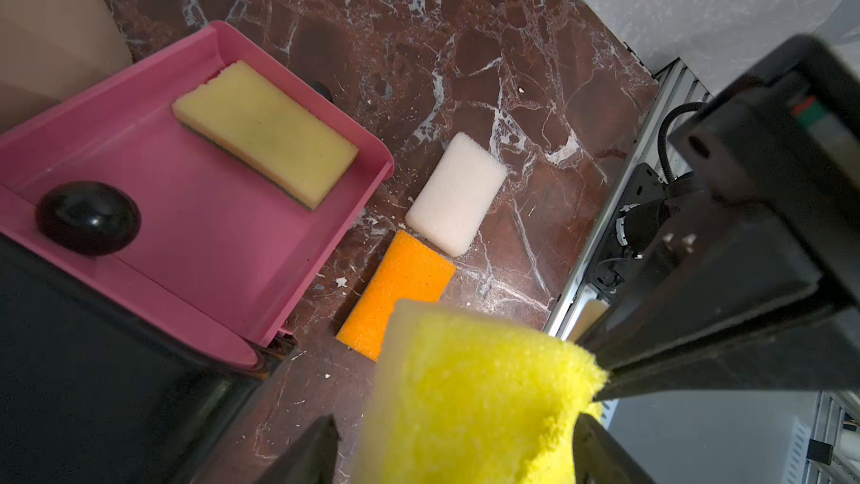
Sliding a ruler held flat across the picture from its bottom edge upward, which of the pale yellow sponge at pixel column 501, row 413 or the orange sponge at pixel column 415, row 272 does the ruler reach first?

the pale yellow sponge

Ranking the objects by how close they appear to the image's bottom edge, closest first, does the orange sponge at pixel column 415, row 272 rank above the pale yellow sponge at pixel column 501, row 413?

no

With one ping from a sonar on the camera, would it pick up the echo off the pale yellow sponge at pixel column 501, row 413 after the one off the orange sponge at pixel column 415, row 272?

no

